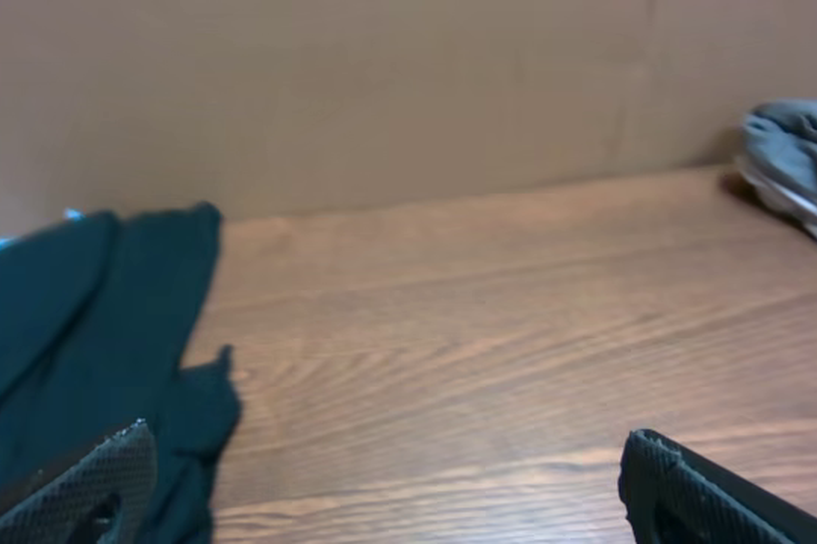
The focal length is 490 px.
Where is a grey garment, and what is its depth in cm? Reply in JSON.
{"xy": [807, 135], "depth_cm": 51.8}
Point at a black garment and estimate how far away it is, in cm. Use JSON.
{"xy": [44, 357], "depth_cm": 40.6}
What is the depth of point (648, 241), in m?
0.538
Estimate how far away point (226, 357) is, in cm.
43.2
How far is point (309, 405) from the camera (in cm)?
39.0
